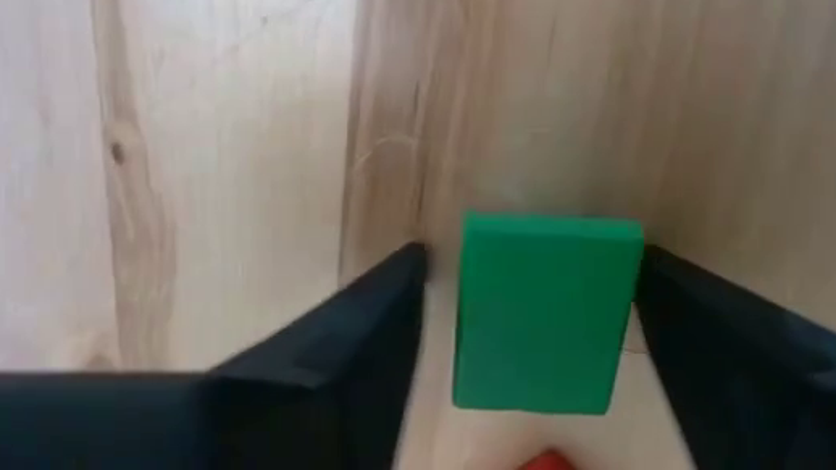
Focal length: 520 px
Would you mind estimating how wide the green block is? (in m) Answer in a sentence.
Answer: The real width of the green block is roughly 0.029 m.
